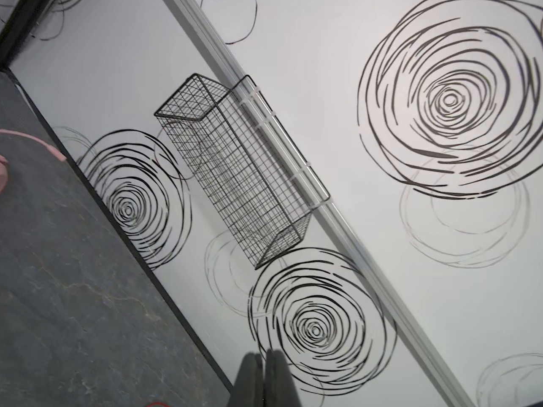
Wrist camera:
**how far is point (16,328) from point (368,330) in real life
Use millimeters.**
About 608 millimeters

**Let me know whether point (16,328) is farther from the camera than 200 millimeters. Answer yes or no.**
Yes

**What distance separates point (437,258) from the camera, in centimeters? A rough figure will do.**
About 54 centimeters

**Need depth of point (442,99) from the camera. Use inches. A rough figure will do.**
About 19 inches

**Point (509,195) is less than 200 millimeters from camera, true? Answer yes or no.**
No

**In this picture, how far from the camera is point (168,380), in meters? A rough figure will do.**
About 0.54 meters

